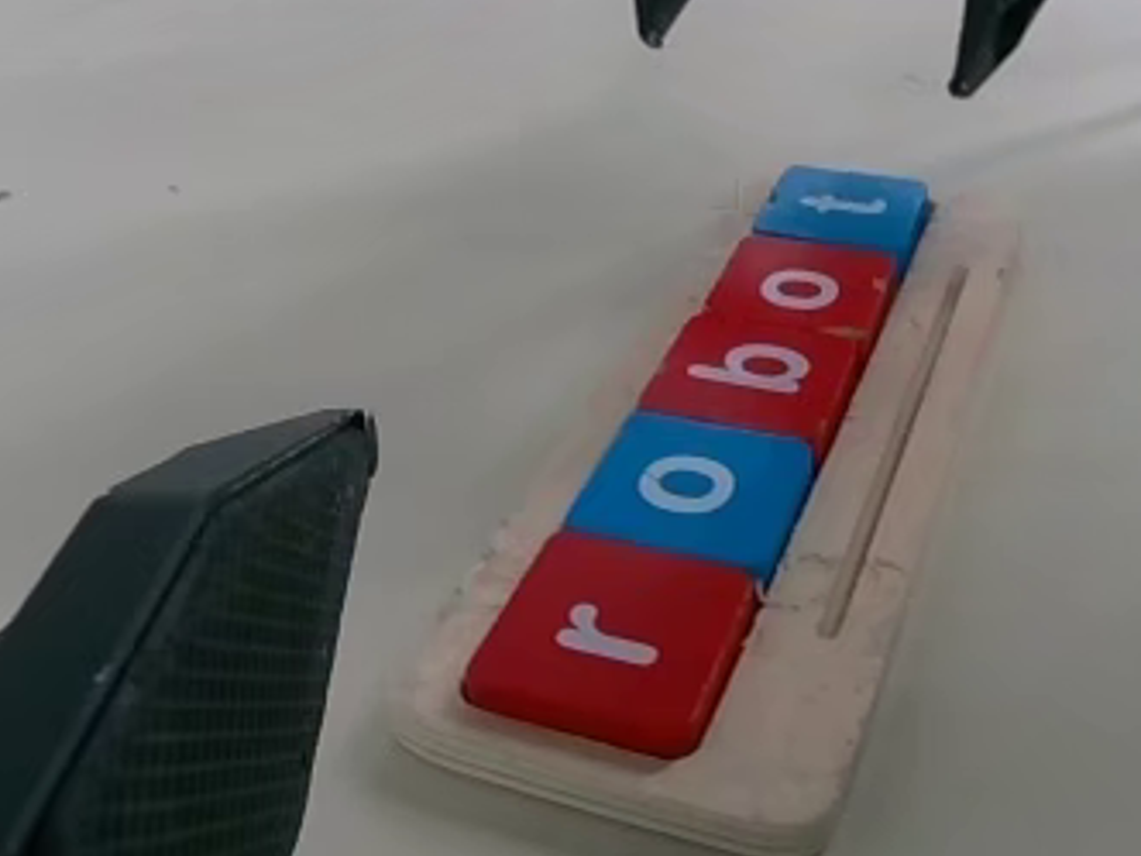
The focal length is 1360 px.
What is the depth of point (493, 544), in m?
0.197
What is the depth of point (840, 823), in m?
0.167
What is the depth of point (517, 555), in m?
0.195
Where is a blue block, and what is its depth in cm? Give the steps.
Pixel: (682, 486)
Edges: (604, 462), (800, 513)
Size in the image = sqrt((800 - 604)^2 + (513 - 462)^2) = 203 px
True size ≈ 3.1 cm
Distance = focal length * true size / size in the image = 1360 * 3.1 / 203 = 20.8 cm
